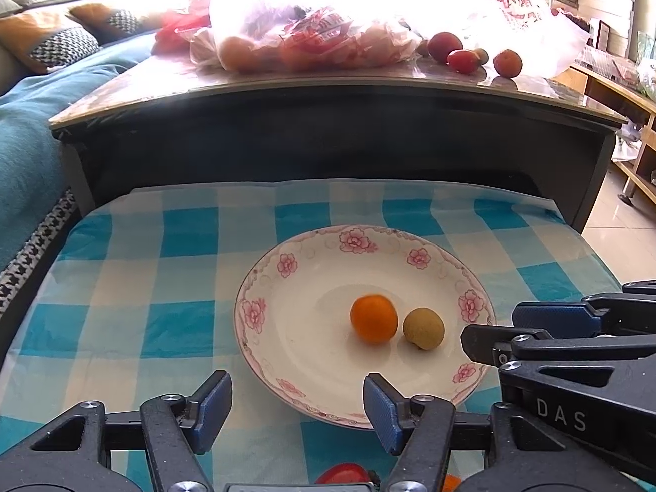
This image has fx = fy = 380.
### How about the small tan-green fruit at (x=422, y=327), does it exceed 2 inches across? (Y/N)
N

